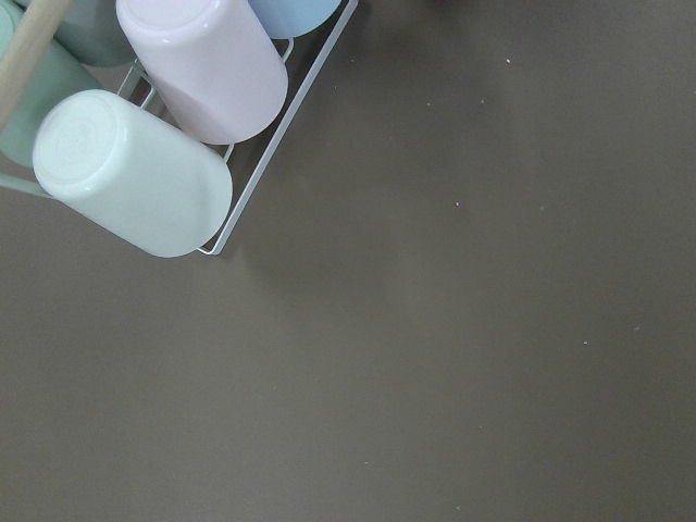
How far is the spot at pixel (x=469, y=283) away from the spot at pixel (x=8, y=42), in cm? A rough figure will do. Leave out the unit. -> 30
What's the depth to the spot at pixel (x=331, y=199), in cm? A rough figure will do. Leave out the unit. -> 38
What's the z-distance of the spot at pixel (x=257, y=173) from the camera, in cm? A rough figure will do. Leave out the unit. -> 38
